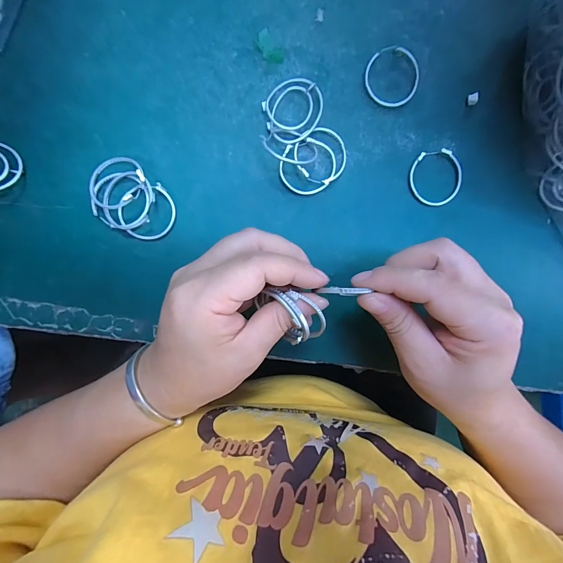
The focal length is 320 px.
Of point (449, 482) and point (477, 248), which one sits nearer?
point (449, 482)

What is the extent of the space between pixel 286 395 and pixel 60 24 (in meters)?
0.318

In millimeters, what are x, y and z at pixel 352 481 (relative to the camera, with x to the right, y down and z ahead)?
(37, 103, 163)

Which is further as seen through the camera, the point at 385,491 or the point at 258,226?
the point at 258,226

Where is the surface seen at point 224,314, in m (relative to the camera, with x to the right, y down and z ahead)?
(-0.028, 0.016, 0.156)

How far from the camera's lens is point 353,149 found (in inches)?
9.31

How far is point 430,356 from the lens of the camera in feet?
0.571

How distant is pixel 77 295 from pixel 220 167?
142 mm

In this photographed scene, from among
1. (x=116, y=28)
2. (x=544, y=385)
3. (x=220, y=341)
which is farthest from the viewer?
(x=544, y=385)

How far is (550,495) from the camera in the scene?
20.2cm

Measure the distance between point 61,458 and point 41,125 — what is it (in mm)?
221

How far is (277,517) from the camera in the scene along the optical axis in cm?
14.9

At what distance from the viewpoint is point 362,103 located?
0.771 ft

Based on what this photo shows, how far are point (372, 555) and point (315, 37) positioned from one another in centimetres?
30.9

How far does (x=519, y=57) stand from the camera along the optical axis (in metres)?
0.232

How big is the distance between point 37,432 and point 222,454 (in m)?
0.119

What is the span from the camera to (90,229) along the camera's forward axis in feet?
0.751

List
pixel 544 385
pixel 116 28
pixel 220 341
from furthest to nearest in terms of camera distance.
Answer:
pixel 544 385, pixel 116 28, pixel 220 341

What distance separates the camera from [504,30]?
0.767 ft

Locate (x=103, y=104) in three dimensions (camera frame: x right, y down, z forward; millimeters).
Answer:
(-128, -128, 227)

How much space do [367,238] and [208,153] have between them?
0.441 feet

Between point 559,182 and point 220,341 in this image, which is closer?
point 220,341

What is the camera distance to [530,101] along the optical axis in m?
0.229
